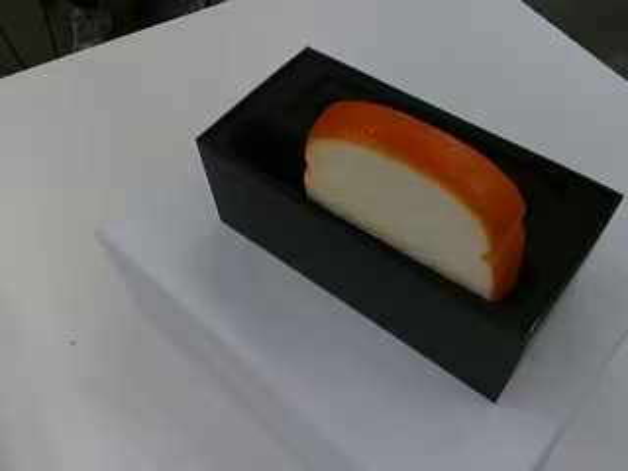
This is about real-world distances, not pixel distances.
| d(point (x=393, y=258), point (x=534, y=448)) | 117 millimetres. |
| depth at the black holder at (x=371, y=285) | 301 millimetres. |
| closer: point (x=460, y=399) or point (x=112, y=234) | Point (x=460, y=399). |
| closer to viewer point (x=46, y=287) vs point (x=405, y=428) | Point (x=405, y=428). |
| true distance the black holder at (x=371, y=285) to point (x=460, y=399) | 73 millimetres. |
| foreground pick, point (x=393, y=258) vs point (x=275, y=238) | Point (x=393, y=258). |
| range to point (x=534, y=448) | 290 millimetres. |
